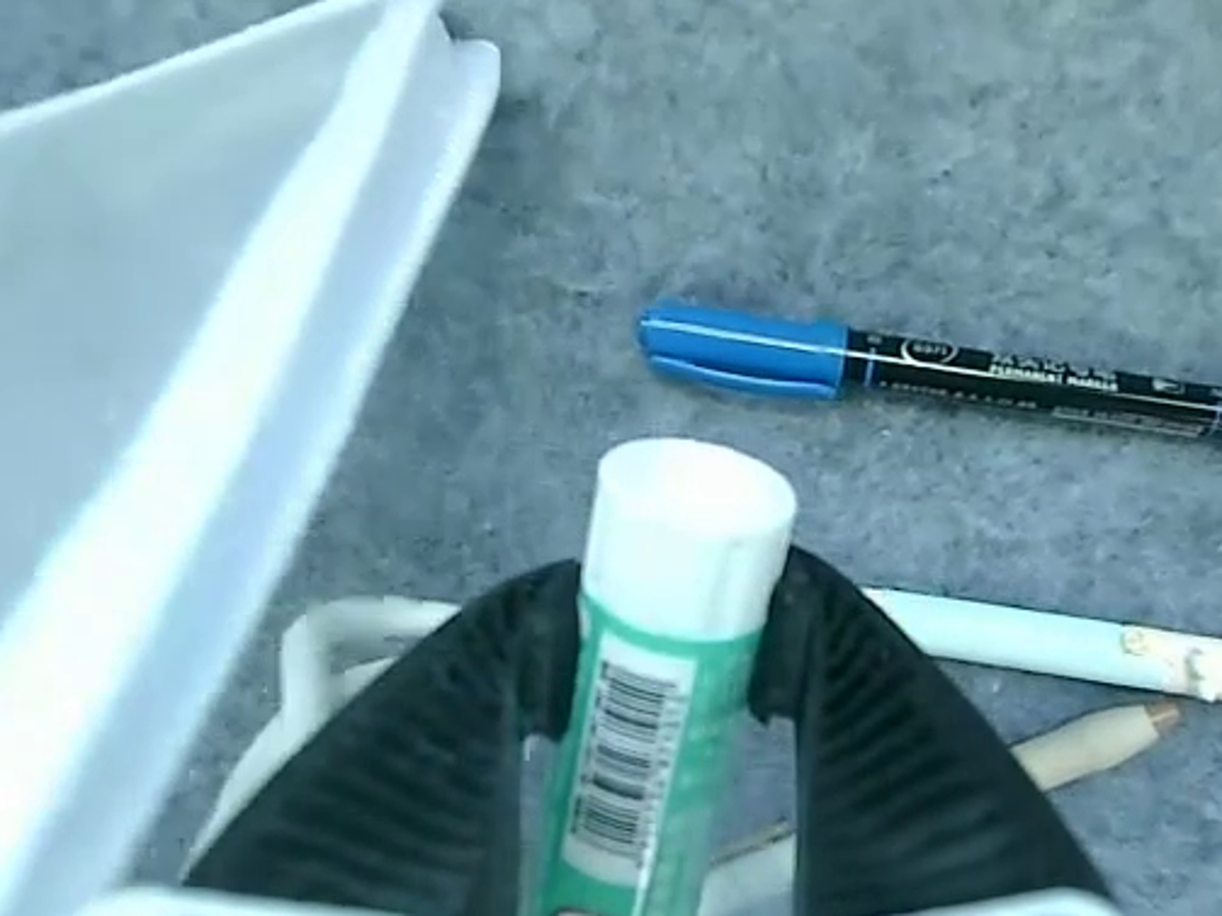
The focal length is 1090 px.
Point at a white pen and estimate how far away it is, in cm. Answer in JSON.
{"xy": [1133, 657], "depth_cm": 21.3}
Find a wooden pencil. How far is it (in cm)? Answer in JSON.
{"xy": [1084, 744], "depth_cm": 22.1}
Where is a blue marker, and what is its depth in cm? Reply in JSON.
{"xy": [1011, 377], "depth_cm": 20.4}
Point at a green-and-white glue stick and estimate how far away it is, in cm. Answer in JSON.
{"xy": [647, 749], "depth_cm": 11.9}
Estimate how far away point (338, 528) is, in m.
0.238
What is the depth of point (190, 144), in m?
0.219
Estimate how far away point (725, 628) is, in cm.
11.7
